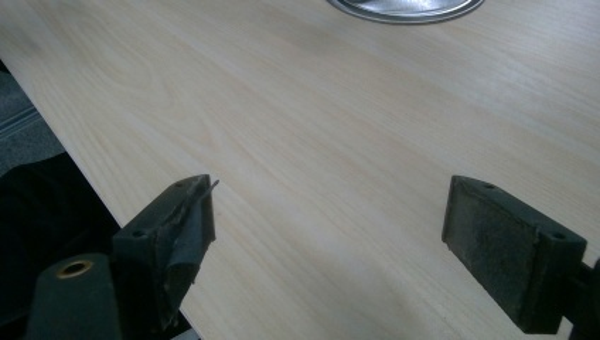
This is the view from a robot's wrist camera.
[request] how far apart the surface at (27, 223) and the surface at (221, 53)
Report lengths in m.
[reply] Approximately 0.239 m.
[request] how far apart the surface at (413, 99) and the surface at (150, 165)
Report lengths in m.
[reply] Approximately 0.164 m.
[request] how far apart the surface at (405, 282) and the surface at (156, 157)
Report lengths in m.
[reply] Approximately 0.148 m.
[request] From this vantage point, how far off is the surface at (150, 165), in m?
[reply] Roughly 0.177 m from the viewpoint.
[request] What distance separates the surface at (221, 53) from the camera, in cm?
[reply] Around 23.3 cm.
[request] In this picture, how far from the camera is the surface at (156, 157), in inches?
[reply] Approximately 7.1 in.
